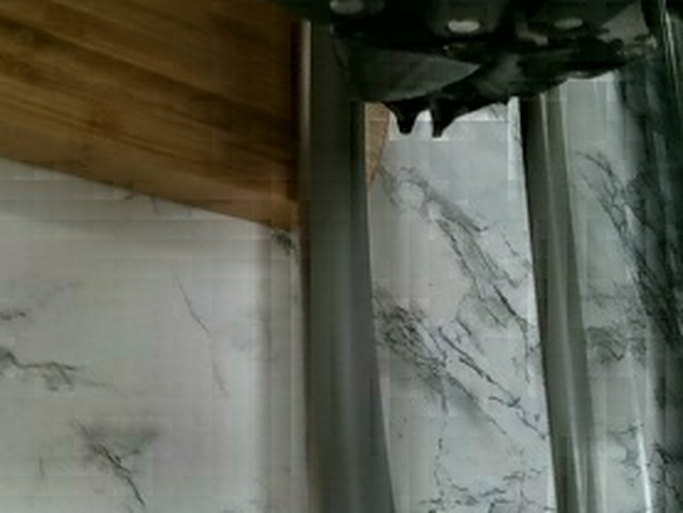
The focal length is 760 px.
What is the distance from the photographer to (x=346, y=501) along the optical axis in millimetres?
164

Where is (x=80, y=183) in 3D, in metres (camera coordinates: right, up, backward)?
(-0.064, 0.018, -0.182)

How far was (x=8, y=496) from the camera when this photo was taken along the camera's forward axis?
6.19 inches

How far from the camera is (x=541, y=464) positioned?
0.850ft

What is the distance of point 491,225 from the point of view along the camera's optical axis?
0.27 metres

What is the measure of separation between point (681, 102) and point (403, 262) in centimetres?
16.2

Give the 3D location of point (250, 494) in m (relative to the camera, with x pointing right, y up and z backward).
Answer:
(-0.023, -0.060, -0.191)

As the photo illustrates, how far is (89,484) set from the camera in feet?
0.55

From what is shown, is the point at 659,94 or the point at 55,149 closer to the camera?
the point at 55,149

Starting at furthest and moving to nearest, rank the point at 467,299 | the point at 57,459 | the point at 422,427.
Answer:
the point at 467,299 → the point at 422,427 → the point at 57,459

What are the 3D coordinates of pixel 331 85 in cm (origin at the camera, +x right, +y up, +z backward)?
(-0.3, 4.4, -19.5)

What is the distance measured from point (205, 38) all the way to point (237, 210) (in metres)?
0.04

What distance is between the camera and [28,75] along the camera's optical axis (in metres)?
0.16

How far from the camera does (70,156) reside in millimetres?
171

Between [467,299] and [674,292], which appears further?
[674,292]

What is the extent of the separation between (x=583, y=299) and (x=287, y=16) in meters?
0.15

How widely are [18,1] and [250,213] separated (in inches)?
2.98

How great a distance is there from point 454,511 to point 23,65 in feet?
0.56

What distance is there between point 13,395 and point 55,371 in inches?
0.41

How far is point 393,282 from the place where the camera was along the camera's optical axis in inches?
9.33

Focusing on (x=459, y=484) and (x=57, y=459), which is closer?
(x=57, y=459)

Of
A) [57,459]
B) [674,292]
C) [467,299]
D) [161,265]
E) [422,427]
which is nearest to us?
[57,459]

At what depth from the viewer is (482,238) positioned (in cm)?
26.7
